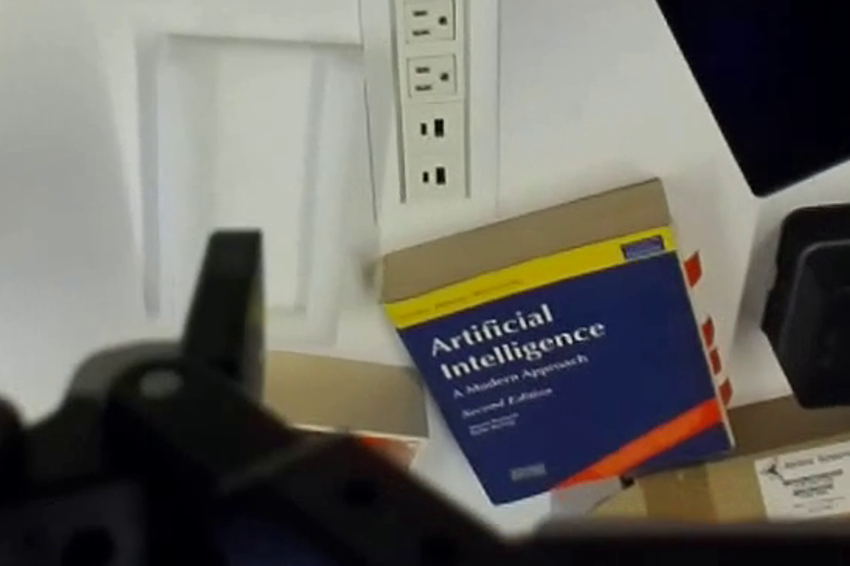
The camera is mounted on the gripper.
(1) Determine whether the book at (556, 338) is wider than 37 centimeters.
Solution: no
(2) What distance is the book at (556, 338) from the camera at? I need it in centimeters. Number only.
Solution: 74.0
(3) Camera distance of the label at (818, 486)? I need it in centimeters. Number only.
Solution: 80.9
